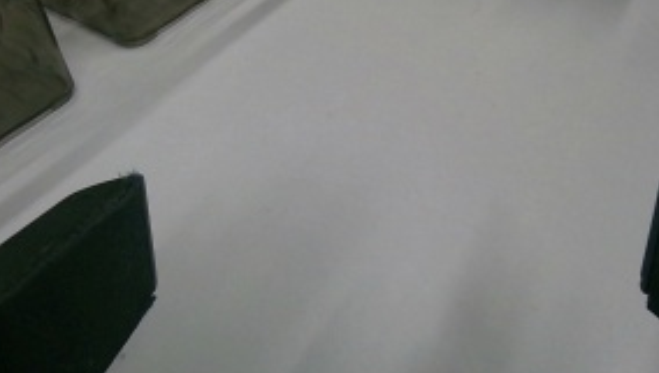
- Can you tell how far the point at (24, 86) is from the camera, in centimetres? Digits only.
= 18.4
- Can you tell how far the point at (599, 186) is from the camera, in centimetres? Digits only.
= 18.3
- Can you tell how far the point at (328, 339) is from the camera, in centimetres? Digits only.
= 14.6
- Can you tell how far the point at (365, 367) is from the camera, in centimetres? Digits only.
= 14.1
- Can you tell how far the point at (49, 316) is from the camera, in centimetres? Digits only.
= 6.3
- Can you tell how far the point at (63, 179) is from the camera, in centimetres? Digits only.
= 17.9
